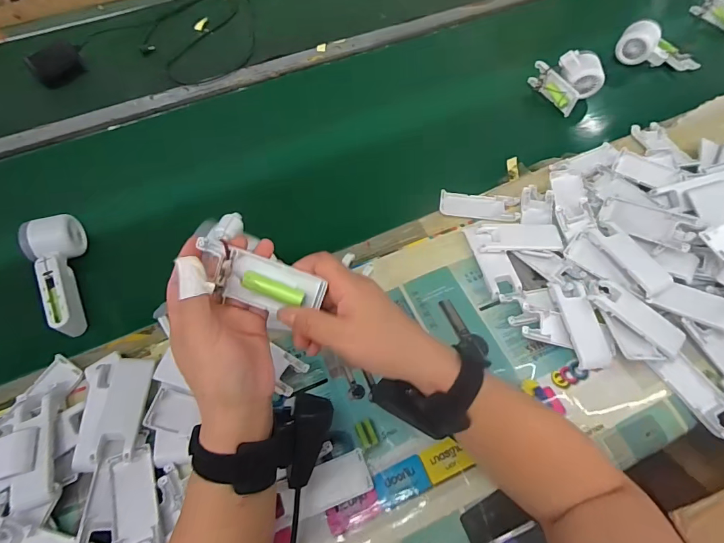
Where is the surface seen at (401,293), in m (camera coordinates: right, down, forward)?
(0.048, 0.027, 0.499)

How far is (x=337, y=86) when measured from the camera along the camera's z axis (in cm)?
108.3

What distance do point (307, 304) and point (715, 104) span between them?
73.5 cm

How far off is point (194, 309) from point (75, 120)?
0.642m

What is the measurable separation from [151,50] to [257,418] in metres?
0.780

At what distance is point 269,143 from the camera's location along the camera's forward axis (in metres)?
0.990

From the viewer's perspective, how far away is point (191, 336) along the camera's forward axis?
270mm

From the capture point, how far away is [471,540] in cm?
37.7

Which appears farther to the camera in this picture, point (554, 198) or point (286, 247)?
point (286, 247)

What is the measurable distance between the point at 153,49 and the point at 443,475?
862mm

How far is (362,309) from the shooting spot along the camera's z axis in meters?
0.302

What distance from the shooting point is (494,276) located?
0.496 metres

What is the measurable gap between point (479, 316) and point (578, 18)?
1016 millimetres

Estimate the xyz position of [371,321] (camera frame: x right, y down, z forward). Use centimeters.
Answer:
(0.7, 3.7, 30.3)

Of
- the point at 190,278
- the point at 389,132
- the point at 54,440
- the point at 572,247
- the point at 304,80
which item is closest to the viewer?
the point at 190,278

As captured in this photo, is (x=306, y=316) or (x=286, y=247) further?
(x=286, y=247)

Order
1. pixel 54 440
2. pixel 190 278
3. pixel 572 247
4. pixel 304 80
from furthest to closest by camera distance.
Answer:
pixel 304 80 → pixel 572 247 → pixel 54 440 → pixel 190 278

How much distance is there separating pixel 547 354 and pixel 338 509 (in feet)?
0.897

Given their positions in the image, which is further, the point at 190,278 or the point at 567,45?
the point at 567,45

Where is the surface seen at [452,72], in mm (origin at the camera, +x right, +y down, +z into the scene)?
(259, -570, 1160)

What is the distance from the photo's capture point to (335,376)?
0.459m

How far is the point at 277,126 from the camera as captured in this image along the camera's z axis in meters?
0.998

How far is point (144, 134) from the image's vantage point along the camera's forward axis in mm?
723
